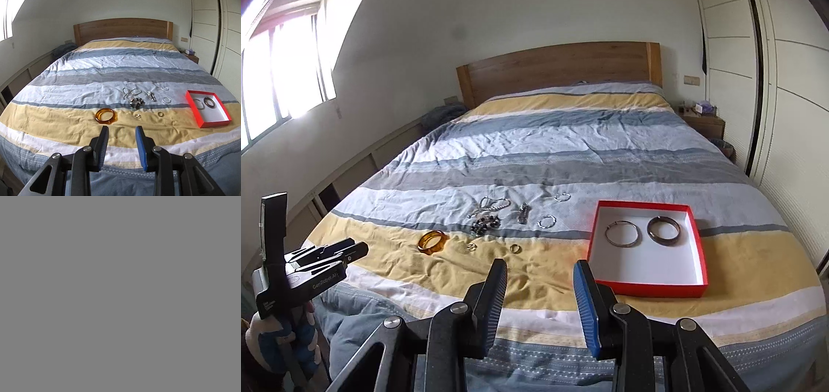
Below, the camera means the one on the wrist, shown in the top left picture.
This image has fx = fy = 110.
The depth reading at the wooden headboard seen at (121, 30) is 162 cm.
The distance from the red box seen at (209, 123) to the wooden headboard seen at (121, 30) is 190 cm.
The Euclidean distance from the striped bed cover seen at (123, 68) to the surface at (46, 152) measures 71 cm.
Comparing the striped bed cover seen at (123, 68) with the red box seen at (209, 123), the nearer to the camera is the red box.
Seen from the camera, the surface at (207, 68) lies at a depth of 132 cm.
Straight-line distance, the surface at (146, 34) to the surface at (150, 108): 176 cm.
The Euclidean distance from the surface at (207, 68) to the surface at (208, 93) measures 145 cm.
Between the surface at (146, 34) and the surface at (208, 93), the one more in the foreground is the surface at (208, 93).
